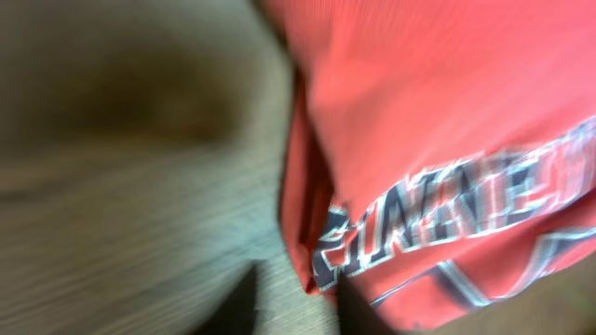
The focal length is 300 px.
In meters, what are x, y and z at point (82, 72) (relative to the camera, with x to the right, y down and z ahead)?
(-0.065, -0.029, 0.089)

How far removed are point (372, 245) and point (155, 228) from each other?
0.09 metres

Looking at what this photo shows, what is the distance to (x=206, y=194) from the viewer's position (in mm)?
117

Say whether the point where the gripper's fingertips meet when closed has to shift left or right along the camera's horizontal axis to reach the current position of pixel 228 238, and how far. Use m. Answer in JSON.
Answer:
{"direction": "left", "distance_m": 0.029}

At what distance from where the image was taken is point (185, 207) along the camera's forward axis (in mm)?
117

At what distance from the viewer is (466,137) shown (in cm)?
13.3

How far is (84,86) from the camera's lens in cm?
9.1

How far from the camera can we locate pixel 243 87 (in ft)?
0.34

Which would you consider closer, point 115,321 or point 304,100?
point 304,100

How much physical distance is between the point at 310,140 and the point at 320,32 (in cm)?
3.7

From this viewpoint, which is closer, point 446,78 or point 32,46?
point 32,46

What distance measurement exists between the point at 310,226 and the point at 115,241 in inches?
2.97

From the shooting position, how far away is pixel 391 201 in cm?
13.0

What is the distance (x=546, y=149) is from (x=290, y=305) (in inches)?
6.04

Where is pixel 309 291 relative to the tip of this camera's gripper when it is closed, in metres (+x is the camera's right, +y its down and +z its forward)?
(0.006, 0.028, 0.054)

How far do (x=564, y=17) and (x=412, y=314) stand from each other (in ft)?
0.54

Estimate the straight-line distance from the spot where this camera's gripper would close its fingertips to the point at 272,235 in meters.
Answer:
0.04

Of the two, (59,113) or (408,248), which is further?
(408,248)

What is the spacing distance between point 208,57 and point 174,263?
84 millimetres

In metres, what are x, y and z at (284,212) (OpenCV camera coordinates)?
(-0.006, 0.018, 0.126)

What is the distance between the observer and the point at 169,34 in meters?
0.09

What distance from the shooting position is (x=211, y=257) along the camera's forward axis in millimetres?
130

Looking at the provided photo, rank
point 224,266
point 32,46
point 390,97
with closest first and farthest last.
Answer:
point 32,46, point 390,97, point 224,266

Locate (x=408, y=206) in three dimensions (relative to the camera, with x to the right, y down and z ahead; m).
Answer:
(0.049, 0.017, 0.135)

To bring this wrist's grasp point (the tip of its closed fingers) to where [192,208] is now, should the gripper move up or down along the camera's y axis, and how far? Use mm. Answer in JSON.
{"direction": "up", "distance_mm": 18}

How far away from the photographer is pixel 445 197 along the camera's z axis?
0.464 ft

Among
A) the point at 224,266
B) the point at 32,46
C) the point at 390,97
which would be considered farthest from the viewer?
the point at 224,266
